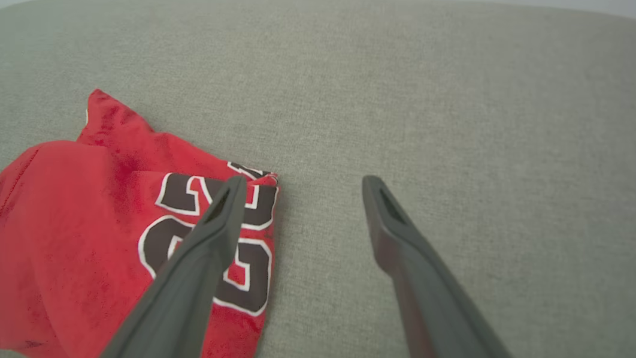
Of the spot at x=26, y=168 and the spot at x=491, y=36, which has the smaller depth?
a: the spot at x=26, y=168
b: the spot at x=491, y=36
a
Not the pixel distance, the real one: how far is the spot at x=65, y=41 from the spot at x=21, y=165?
a: 12.2 cm
b: 25.6 cm
c: 17.7 cm
b
is the spot at x=21, y=165 nearer to camera compared to the spot at x=568, y=44
a: Yes
b: No
a
Need the farther of the spot at x=376, y=133 and the spot at x=65, y=41 from the camera.
a: the spot at x=65, y=41
b: the spot at x=376, y=133
a
